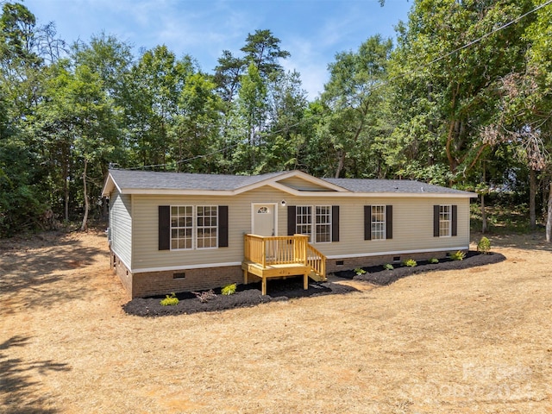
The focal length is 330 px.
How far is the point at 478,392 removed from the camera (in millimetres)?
4457

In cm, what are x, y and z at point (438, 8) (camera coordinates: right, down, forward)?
(911, -1114, 1870)

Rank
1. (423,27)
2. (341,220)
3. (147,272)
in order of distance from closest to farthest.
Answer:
(147,272) < (341,220) < (423,27)

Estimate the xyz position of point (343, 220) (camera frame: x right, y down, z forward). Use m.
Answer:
(2.57, 0.51, 12.69)

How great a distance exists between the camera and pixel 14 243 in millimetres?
17609

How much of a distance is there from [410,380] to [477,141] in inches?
708

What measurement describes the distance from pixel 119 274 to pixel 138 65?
21.6 m

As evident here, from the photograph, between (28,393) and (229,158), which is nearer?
(28,393)

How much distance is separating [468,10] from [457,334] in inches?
752

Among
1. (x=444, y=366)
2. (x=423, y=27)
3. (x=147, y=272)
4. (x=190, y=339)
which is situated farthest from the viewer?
(x=423, y=27)

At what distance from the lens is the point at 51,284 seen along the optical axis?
37.1 ft

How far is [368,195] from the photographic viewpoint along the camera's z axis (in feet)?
41.9

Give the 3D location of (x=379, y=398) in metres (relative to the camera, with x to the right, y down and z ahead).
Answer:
(1.37, 2.51, 4.39)

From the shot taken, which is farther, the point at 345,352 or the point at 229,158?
the point at 229,158

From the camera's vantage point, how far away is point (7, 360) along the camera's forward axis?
5969mm

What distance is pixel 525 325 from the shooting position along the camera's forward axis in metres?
6.88

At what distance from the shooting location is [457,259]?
46.6ft

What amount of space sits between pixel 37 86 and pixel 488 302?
1081 inches

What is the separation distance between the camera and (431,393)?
4461 mm

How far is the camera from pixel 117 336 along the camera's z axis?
274 inches

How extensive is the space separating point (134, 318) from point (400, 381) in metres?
6.12

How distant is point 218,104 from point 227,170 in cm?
579

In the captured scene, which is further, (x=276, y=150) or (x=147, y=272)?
(x=276, y=150)
